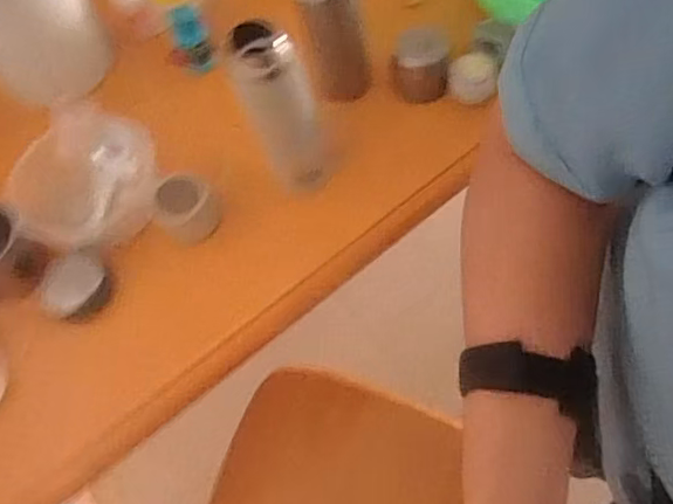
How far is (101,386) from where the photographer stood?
0.73 m

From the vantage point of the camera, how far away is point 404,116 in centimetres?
78.2

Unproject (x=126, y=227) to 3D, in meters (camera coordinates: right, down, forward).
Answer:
(-0.225, -0.030, 0.749)

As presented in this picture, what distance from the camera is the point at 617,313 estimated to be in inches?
15.61

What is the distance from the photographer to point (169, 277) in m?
0.77

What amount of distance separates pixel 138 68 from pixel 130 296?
30.8cm

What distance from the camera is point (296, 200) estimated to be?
78.0 centimetres

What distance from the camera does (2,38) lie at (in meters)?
0.83

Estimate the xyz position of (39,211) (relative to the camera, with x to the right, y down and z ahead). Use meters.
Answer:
(-0.310, -0.046, 0.729)

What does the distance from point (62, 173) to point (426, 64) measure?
423mm

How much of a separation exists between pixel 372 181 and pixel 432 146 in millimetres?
82

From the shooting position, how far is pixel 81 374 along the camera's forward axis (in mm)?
729

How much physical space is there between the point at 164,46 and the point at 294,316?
411 mm

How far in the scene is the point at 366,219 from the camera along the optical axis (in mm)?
800

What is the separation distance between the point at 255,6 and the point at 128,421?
582mm

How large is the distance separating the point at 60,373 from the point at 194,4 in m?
0.46

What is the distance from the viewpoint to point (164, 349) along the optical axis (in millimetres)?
761

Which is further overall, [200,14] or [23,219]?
[200,14]

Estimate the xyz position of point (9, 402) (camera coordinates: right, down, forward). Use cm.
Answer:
(-31.8, 14.4, 70.2)
